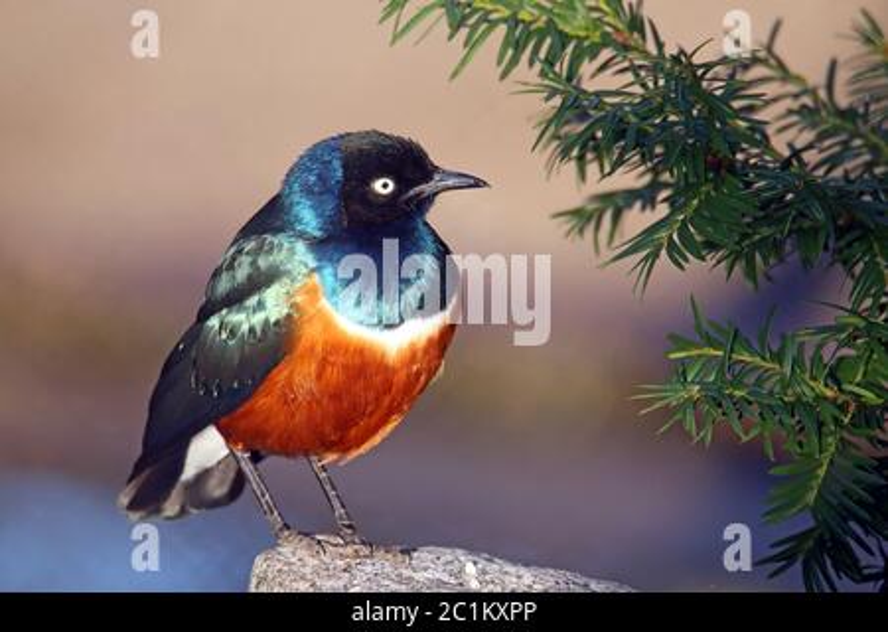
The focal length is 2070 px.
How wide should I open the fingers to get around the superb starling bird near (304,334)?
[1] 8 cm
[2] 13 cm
[1]

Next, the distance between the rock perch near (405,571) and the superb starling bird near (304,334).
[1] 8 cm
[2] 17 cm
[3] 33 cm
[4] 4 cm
[1]

